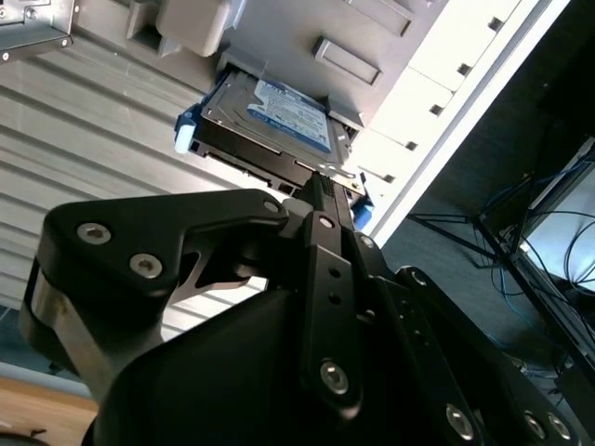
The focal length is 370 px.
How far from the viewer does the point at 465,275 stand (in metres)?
1.52

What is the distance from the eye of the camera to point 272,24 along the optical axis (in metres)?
0.29

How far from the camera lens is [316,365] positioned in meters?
0.07

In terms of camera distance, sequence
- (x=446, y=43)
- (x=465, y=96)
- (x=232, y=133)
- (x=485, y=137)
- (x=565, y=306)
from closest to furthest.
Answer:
(x=232, y=133) < (x=446, y=43) < (x=465, y=96) < (x=565, y=306) < (x=485, y=137)

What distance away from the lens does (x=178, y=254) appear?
0.08m

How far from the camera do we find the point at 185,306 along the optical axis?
47.3 centimetres

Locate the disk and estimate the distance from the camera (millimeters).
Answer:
(280, 113), 245 millimeters

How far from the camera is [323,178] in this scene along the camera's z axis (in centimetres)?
15.6

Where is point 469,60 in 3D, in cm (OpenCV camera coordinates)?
(14.9, -13.8, 31.5)

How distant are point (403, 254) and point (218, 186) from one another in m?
1.20

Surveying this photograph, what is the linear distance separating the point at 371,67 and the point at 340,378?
0.954 feet

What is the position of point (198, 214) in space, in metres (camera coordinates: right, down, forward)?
(-0.025, -0.002, 0.095)

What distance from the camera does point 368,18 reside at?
0.29 metres

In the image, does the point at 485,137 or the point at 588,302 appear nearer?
the point at 485,137

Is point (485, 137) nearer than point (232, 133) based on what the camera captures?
No

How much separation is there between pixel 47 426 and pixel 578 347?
1.25 m

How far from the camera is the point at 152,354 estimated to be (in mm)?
62
